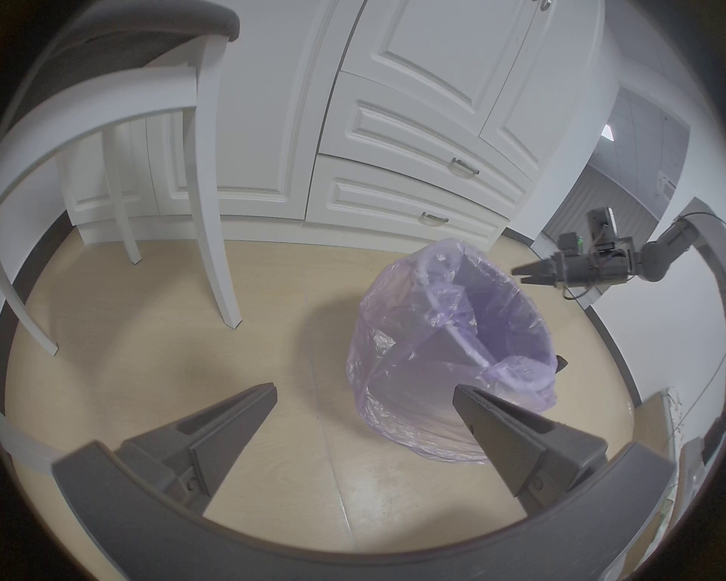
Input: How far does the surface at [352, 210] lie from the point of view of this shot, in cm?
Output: 51.9 centimeters from the camera.
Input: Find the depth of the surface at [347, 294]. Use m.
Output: Somewhere near 0.491 meters.
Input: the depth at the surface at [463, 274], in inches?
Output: I'd say 11.2 inches.
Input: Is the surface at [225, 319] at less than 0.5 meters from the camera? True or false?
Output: True
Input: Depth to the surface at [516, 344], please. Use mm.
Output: It's about 248 millimeters away.
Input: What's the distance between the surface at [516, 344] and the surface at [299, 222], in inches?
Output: That's roughly 22.0 inches.
